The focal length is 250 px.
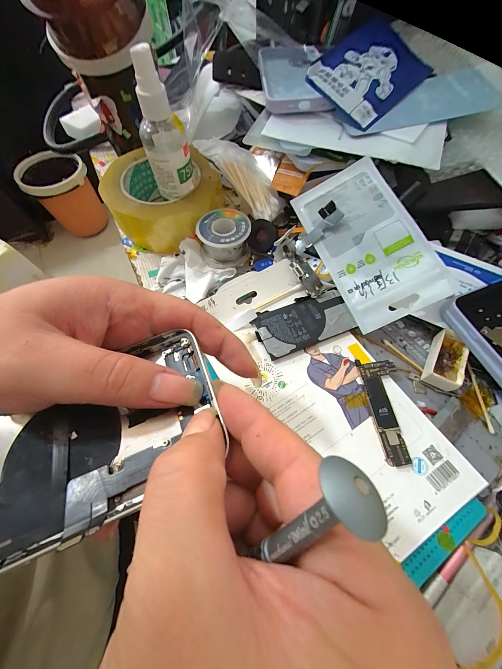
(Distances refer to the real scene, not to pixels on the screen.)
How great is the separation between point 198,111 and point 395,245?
1.044 feet

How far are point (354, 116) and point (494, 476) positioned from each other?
0.341 metres

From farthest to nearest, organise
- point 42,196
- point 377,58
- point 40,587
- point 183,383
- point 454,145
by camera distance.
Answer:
point 42,196 → point 377,58 → point 454,145 → point 40,587 → point 183,383

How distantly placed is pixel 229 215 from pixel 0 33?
120.4 centimetres

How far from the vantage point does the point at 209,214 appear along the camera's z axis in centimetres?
24.8

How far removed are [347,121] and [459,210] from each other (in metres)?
0.145

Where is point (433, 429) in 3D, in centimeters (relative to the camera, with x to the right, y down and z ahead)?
(13.8, 7.2, 18.6)

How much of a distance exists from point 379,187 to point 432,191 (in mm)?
54

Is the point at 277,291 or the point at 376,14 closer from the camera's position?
the point at 277,291

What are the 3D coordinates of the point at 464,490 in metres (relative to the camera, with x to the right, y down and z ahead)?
(0.144, 0.106, 0.166)

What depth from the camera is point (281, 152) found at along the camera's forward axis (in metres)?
0.261

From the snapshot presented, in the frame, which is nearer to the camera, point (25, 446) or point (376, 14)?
point (25, 446)

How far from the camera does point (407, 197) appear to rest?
23.5cm

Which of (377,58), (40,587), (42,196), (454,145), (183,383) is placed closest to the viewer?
(183,383)

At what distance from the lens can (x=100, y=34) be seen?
0.676 feet

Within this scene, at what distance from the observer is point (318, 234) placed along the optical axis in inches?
9.17

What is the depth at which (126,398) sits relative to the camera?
10.0cm

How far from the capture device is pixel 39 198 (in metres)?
1.049

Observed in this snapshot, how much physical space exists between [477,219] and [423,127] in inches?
4.20

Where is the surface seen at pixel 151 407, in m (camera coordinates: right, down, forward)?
(-0.043, 0.032, 0.106)

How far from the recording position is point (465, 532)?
6.27 inches

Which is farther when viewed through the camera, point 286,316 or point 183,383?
point 286,316

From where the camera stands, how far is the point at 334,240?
0.756 feet
